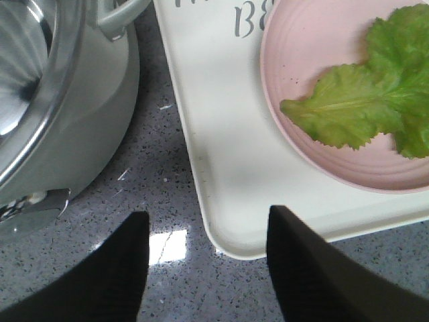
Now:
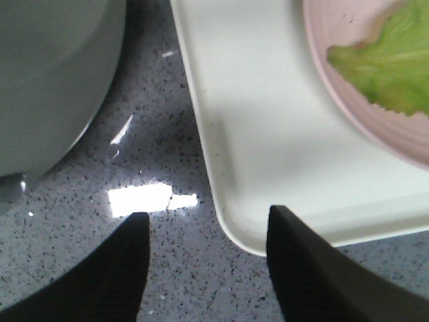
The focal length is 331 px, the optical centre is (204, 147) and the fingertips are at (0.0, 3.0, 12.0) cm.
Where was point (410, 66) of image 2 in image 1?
[338, 113]
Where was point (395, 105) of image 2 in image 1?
[330, 141]
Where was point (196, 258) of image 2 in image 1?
[188, 266]
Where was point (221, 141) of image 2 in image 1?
[207, 171]
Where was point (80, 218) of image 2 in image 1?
[97, 235]
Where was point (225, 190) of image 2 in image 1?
[210, 208]
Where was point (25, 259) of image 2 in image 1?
[51, 271]
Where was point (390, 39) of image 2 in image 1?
[321, 95]
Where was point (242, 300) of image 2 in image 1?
[225, 301]
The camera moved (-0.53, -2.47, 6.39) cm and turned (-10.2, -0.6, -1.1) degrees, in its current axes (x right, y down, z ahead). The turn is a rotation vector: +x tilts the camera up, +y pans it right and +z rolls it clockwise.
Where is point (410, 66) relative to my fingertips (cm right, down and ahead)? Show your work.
Match in image 1: (338, 113)
Lens distortion: small
Corrected for the turn = (338, 113) rotated by (10.2, 0.6, 1.1) degrees = (348, 54)
Parallax in x = 348 - 410 = -62 px
Pixels from centre = 348 - 204 = 144 px
Depth = (focal length * move right - pixels from centre * move ahead) / parallax = (331 * (-0.53) - 144 * 6.39) / (-62) = (-175.43 - 920.16) / (-62) = -1095.59 / (-62) = 17.7 cm
Right of the camera = (x - centre x) * depth / focal length = (410 - 204) * 17.7 / 331 = 11.0 cm
Down from the camera = (y - centre y) * depth / focal length = (66 - 147) * 17.7 / 331 = -4.3 cm
Offset = (right, down, depth) - fingertips = (11.0, -4.3, 17.7) - (0.0, 3.0, 12.0) = (11.0, -7.3, 5.7) cm
Between the fingers? no
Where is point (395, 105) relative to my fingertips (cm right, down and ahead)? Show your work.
Match in image 1: (330, 141)
Lens distortion: small
Corrected for the turn = (330, 141) rotated by (10.2, 0.6, 1.1) degrees = (337, 84)
Parallax in x = 337 - 395 = -58 px
Pixels from centre = 337 - 204 = 133 px
Depth = (focal length * move right - pixels from centre * move ahead) / parallax = (331 * (-0.53) - 133 * 6.39) / (-58) = (-175.43 - 849.87) / (-58) = -1025.3 / (-58) = 17.7 cm
Right of the camera = (x - centre x) * depth / focal length = (395 - 204) * 17.7 / 331 = 10.2 cm
Down from the camera = (y - centre y) * depth / focal length = (105 - 147) * 17.7 / 331 = -2.2 cm
Offset = (right, down, depth) - fingertips = (10.2, -2.2, 17.7) - (0.0, 3.0, 12.0) = (10.2, -5.2, 5.7) cm
Between the fingers? no
